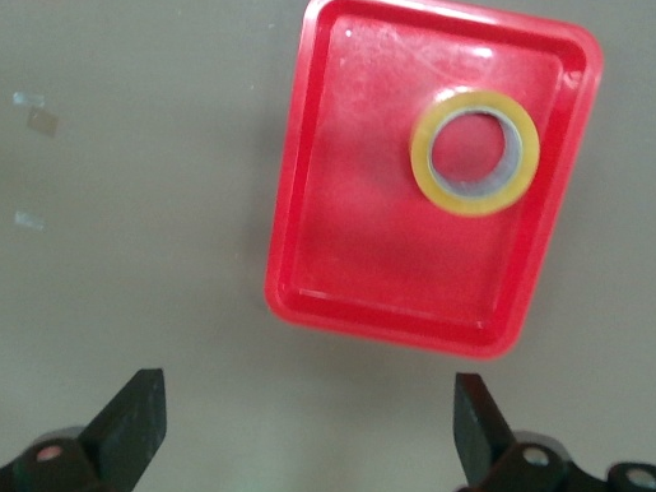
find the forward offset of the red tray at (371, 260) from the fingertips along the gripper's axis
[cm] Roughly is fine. 35cm.
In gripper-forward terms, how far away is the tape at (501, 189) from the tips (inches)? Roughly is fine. 12in.
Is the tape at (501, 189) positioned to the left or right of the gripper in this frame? Right.
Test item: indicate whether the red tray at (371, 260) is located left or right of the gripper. Right.
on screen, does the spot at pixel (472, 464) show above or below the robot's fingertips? Below.
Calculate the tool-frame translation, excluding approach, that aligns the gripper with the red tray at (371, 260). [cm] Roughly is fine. 4cm right; 4cm down.
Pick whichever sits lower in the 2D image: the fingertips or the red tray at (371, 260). The fingertips.
